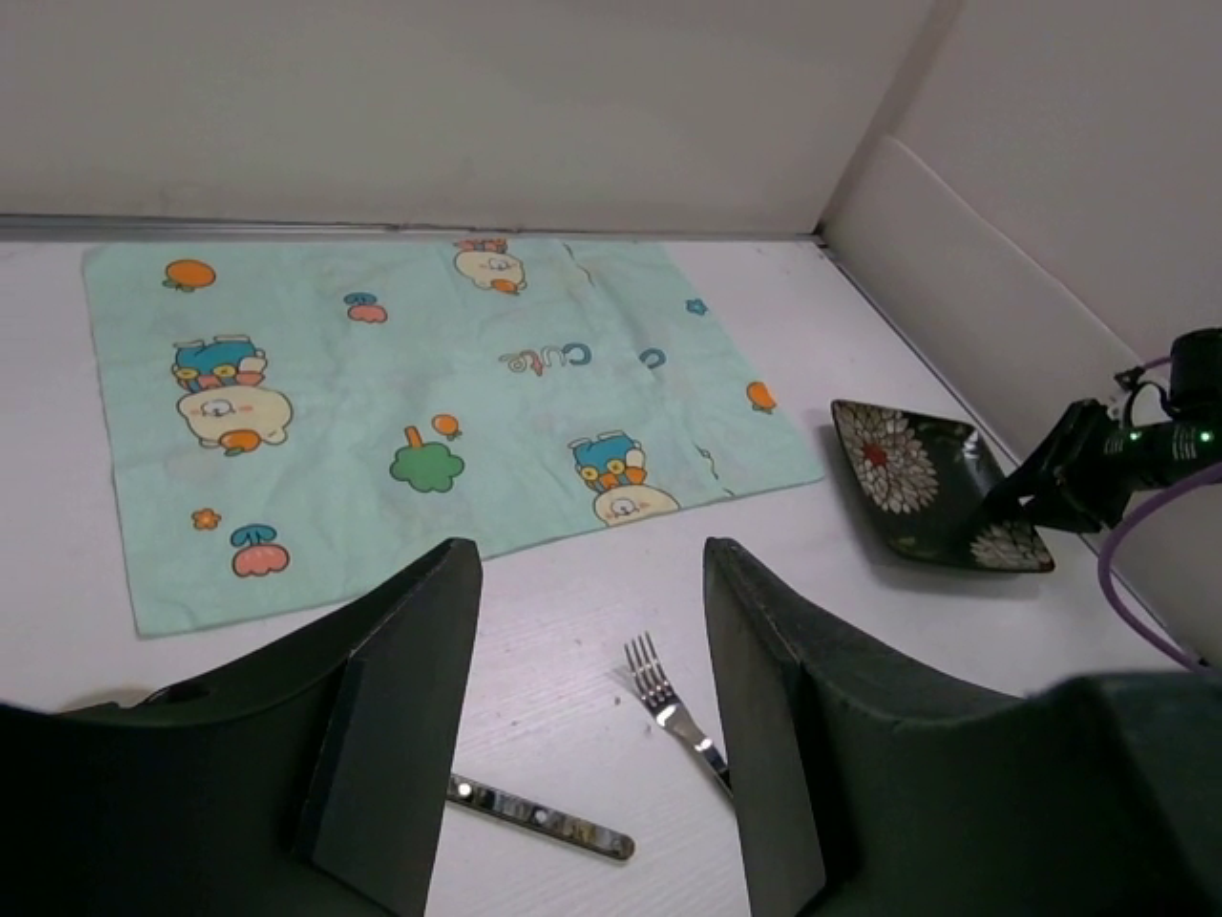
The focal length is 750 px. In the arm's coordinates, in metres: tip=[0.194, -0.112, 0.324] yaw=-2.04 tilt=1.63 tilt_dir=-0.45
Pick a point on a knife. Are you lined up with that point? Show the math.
Knife: at (478, 797)
Where the gripper would land, going straight down: (412, 910)
Offset right in the picture ≈ 0.027 m
Offset up in the picture ≈ 0.057 m
Picture right, in the arm's axes = (cos(yaw), sin(yaw)) = (cos(-2.04), sin(-2.04)) = (-0.452, -0.892)
Picture up, in the arm's axes = (-sin(yaw), cos(yaw)) = (0.892, -0.452)
Move = offset right × picture right + offset up × picture up = 0.027 × (-0.452, -0.892) + 0.057 × (0.892, -0.452) = (0.039, -0.050) m
Target = tip + move = (0.194, -0.112) + (0.039, -0.050) = (0.233, -0.162) m
Length of the move = √(0.039² + (-0.050)²) = 0.063 m
Lined up (within 0.02 m)? 0.063 ≥ 0.02, so no
